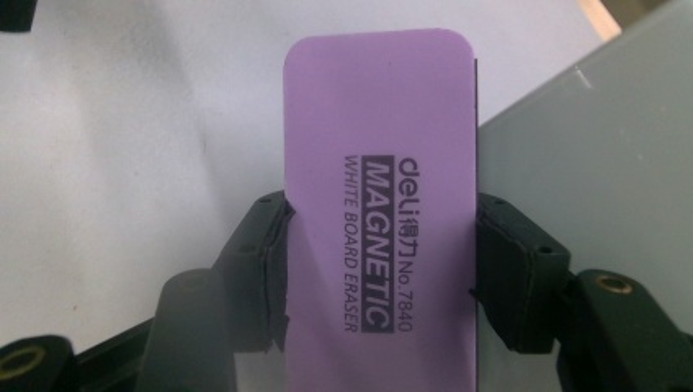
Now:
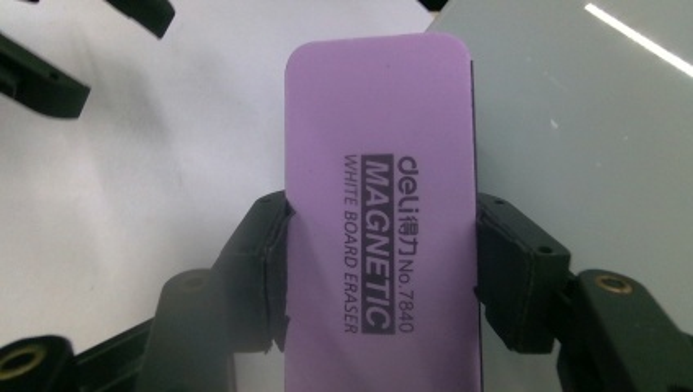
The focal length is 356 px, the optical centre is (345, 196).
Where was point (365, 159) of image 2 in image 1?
moved
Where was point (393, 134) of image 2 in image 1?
moved
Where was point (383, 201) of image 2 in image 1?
moved
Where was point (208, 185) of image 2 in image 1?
[243, 157]
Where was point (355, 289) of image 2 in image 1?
moved
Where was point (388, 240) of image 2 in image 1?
moved
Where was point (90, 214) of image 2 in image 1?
[74, 191]
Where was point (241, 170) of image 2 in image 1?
hidden
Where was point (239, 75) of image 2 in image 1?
out of view
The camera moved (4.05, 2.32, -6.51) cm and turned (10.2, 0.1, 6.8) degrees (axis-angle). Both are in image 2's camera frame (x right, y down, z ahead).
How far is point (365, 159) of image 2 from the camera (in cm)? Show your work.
In image 1: it moved, so can't triangulate
Estimated depth ≈ 8.3 cm
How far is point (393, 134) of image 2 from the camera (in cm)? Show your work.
In image 1: it moved, so can't triangulate
Estimated depth ≈ 8.3 cm
